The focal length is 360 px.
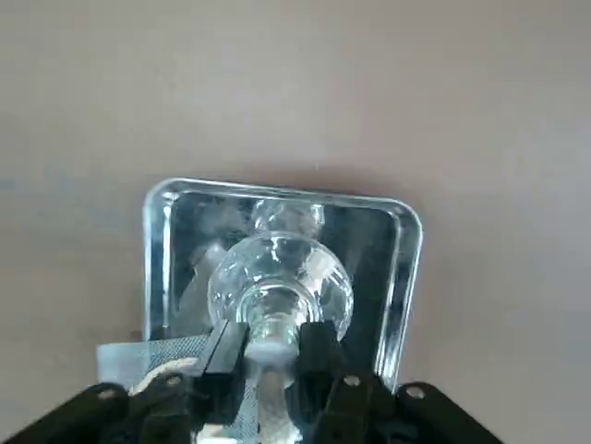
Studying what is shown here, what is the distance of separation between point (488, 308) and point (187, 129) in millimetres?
284

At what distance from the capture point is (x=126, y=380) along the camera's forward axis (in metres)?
0.278

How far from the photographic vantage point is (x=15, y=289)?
29.2 cm

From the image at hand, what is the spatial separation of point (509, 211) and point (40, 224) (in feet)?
1.224

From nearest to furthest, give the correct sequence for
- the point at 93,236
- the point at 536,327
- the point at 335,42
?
the point at 335,42, the point at 93,236, the point at 536,327

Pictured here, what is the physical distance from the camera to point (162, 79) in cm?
25.9

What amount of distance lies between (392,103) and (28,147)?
0.276 metres

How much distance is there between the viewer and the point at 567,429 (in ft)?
1.080

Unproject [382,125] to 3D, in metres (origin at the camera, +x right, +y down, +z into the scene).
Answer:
(0.063, -0.075, 0.268)

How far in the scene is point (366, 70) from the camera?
0.259m

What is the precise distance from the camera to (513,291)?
0.979 feet

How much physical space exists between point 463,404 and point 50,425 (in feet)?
1.111

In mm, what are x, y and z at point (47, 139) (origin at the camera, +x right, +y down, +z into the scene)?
(-189, -65, 267)

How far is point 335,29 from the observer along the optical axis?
0.253 metres

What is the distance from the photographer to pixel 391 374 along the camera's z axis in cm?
30.4

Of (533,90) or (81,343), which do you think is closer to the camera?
(533,90)
